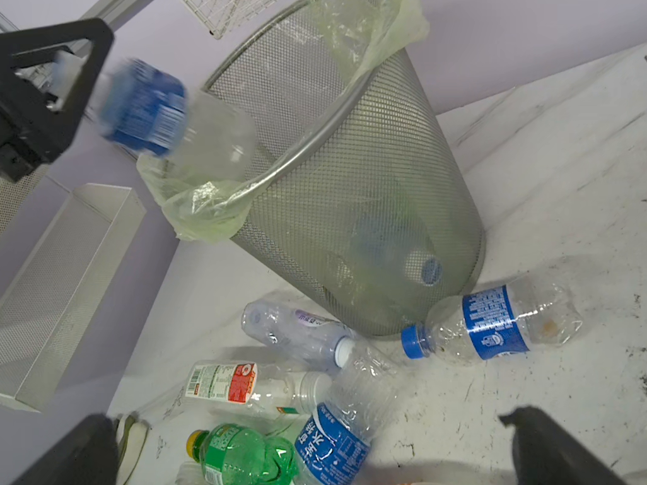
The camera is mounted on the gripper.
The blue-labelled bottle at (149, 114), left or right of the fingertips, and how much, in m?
0.111 metres left.
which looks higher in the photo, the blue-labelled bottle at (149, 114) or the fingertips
The blue-labelled bottle at (149, 114).
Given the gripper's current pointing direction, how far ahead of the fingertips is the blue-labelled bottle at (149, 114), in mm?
236 millimetres.
